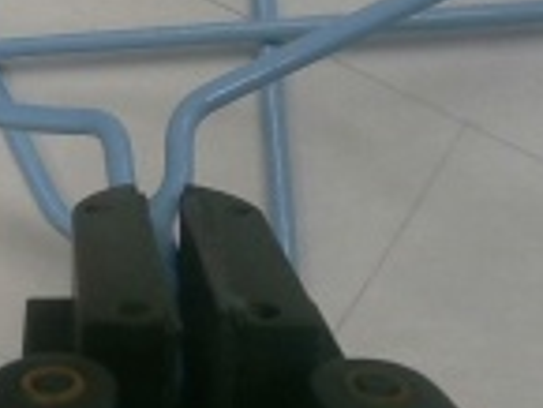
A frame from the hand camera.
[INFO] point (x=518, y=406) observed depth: 0.165 m
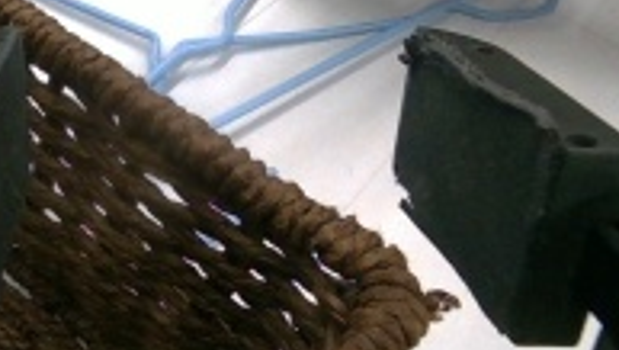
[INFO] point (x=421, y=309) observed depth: 0.120 m
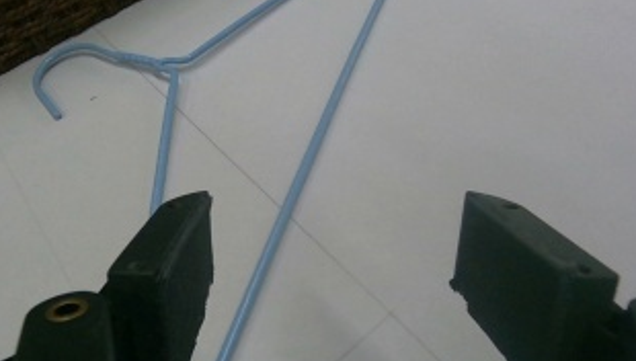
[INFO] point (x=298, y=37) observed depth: 0.279 m
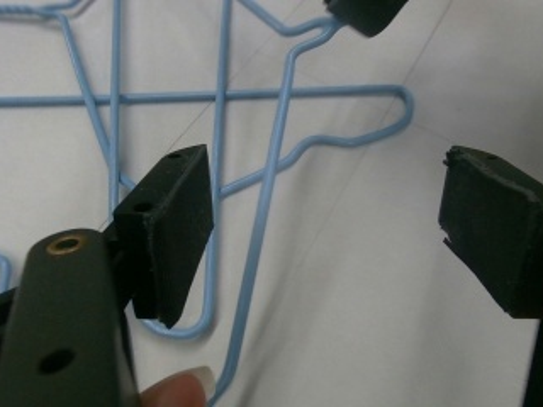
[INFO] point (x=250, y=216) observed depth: 0.185 m
